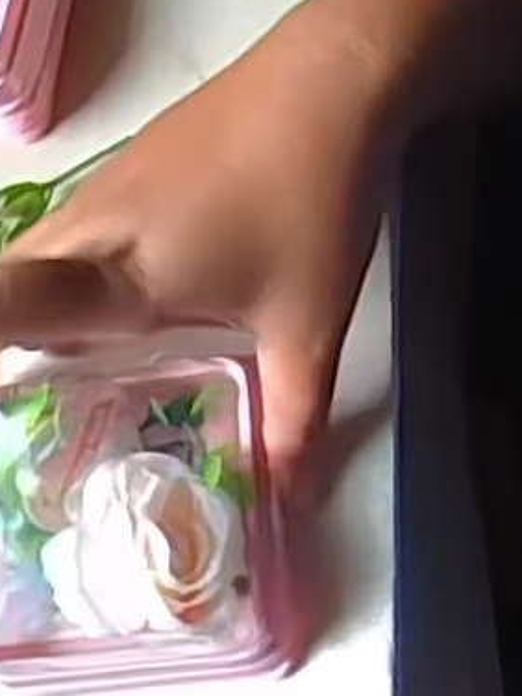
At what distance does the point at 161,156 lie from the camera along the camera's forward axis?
0.987ft

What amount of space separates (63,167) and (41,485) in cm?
11.4

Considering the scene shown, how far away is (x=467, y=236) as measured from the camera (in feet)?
1.972

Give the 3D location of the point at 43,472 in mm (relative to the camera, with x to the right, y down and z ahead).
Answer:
(-61, 35, 331)

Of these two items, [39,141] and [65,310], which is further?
[39,141]

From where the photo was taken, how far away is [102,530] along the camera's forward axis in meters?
0.323

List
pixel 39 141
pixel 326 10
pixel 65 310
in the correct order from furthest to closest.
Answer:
pixel 39 141
pixel 326 10
pixel 65 310

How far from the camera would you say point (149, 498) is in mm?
317

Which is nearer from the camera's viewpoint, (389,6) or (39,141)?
(389,6)

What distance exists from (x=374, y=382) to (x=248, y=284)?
0.069m

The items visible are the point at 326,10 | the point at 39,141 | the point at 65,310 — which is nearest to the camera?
the point at 65,310

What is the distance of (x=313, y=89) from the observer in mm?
295

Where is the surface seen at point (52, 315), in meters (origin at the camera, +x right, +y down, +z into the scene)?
(-0.050, -0.008, 0.279)

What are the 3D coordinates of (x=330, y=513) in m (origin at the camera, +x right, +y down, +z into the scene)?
(0.021, 0.049, 0.346)

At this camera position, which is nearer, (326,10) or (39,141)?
(326,10)

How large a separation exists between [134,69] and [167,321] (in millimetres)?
140

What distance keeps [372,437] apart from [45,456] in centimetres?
9.7

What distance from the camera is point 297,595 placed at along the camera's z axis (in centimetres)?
33.9

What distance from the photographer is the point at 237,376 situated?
1.120 ft

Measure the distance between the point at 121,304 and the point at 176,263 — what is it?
0.017m

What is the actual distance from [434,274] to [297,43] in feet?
1.001

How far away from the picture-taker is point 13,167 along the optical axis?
0.389 meters

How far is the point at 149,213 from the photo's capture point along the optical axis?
0.956ft
